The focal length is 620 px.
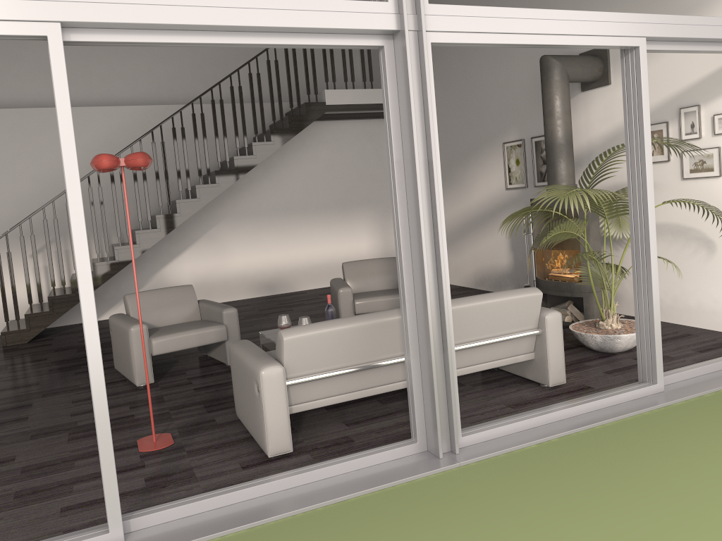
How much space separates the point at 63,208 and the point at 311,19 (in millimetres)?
6921

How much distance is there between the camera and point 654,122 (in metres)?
5.70

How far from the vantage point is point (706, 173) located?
5.27 meters

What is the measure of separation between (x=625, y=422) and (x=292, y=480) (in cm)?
191

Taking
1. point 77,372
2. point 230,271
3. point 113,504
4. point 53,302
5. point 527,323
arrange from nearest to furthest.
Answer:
1. point 113,504
2. point 527,323
3. point 77,372
4. point 53,302
5. point 230,271

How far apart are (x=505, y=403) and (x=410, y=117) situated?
202cm

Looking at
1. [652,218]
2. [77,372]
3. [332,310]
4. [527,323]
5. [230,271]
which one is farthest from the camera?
[230,271]

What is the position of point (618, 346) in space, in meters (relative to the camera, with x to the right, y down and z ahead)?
(2.00, 0.78, 4.85)

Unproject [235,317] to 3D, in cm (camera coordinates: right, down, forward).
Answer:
(-112, 63, 556)

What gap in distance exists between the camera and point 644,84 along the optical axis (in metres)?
3.79

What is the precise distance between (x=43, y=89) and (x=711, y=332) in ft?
30.4

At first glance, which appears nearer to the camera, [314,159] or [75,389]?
[75,389]

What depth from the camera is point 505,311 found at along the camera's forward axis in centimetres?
405

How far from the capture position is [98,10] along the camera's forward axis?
8.42ft

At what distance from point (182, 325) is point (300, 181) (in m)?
4.78

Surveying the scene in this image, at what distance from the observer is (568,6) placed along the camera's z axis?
6.51m

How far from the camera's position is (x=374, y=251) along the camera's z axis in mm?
10536

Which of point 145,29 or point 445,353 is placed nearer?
point 145,29

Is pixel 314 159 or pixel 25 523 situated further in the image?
pixel 314 159

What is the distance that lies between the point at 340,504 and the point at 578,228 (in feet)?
9.63

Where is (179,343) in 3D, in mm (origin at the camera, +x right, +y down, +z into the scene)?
(-1519, 813, 5227)

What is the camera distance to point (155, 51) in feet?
32.7

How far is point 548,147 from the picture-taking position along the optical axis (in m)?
6.07
